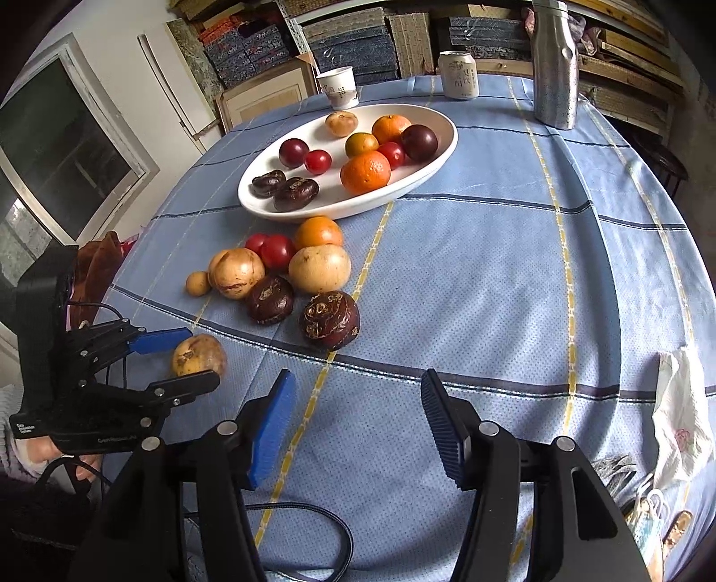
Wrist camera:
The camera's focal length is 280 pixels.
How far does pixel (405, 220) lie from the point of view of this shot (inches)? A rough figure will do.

9 in from the camera.

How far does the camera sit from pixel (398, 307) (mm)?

About 188 mm.

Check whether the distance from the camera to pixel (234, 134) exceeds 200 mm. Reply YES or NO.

YES.

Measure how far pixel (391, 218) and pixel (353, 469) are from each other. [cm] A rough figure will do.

Around 20 cm, point to point.

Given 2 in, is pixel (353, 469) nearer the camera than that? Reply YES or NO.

NO.

